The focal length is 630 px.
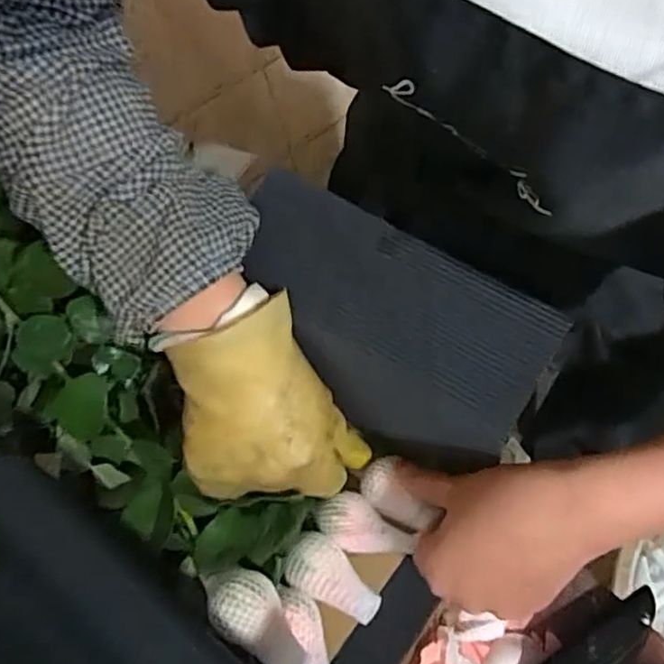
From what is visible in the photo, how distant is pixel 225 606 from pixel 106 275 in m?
0.184

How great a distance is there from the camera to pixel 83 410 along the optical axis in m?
0.455

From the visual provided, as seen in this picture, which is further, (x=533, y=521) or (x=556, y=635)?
(x=556, y=635)

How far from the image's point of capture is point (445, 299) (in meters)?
0.362

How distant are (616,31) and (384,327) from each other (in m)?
0.224

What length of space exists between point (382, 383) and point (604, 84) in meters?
0.226

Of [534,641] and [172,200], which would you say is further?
[534,641]

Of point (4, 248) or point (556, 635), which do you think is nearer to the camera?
point (556, 635)

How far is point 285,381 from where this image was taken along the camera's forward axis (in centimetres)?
36.7

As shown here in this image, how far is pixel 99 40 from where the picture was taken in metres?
0.352

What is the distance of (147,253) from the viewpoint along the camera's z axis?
354mm

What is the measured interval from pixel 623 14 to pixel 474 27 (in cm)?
4.6

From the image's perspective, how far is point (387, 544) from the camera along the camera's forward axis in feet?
1.270

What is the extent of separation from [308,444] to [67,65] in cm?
23.3

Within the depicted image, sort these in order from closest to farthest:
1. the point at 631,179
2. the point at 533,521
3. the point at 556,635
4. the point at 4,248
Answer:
the point at 631,179 → the point at 533,521 → the point at 556,635 → the point at 4,248

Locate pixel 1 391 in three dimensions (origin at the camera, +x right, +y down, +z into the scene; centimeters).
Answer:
(-22.7, 3.9, 49.9)

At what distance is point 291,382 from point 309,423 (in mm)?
25

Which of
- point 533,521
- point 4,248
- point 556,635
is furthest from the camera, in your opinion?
point 4,248

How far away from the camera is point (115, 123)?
0.353m

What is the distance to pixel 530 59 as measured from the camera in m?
0.189

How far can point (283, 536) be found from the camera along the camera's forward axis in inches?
15.03

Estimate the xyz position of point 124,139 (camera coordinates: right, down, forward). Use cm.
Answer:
(-10.6, -10.4, 35.5)

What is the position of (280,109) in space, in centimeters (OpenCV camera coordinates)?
(-10.6, -51.0, 145.3)
